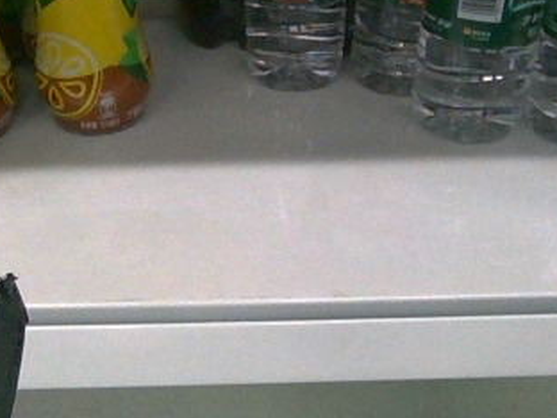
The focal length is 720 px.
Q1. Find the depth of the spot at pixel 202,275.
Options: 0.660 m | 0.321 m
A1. 0.321 m

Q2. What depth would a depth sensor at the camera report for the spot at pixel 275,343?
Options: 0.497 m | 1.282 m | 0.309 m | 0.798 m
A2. 0.309 m

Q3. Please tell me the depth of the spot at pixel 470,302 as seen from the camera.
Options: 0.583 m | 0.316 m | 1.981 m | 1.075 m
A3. 0.316 m

